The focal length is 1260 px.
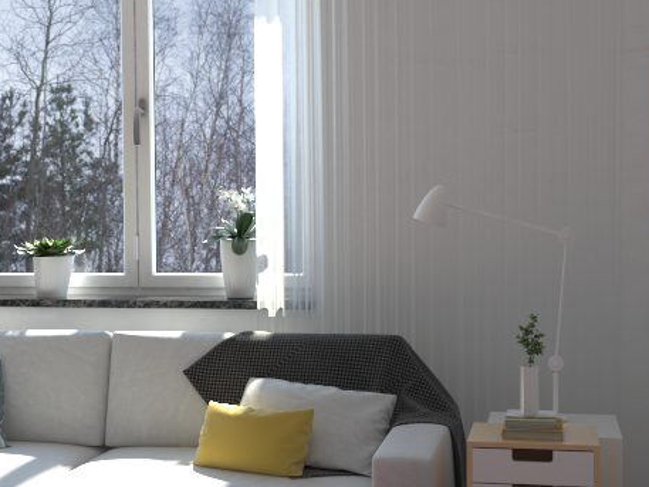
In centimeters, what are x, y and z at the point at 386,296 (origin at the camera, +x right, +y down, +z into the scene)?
(22, 19, 449)

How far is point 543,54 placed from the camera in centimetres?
440

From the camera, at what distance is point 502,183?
4410mm

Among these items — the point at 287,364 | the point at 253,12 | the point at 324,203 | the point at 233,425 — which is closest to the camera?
the point at 233,425

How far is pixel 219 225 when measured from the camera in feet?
16.2

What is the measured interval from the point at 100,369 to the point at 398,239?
116cm

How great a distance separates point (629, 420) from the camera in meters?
4.44

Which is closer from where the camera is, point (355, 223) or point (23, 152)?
point (355, 223)

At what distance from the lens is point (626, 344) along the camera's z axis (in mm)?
4438

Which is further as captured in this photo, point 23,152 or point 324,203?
point 23,152

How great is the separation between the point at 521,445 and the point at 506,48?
5.15 ft

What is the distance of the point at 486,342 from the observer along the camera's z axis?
4.44 metres

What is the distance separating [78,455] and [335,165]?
136cm

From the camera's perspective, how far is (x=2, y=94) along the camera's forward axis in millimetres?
5090

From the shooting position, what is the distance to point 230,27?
491 centimetres

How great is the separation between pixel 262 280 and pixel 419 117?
0.82 m

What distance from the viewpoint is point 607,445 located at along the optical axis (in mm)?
3733

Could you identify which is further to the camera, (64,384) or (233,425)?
(64,384)

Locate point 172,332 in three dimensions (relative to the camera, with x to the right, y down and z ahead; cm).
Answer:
(-54, 32, 442)

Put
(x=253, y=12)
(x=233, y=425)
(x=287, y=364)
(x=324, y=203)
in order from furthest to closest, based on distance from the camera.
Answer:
(x=253, y=12) > (x=324, y=203) > (x=287, y=364) > (x=233, y=425)

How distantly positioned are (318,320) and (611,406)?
3.47ft

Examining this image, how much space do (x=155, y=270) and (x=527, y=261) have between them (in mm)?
1490

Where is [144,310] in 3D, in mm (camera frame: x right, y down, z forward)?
(-684, 253, 4745)
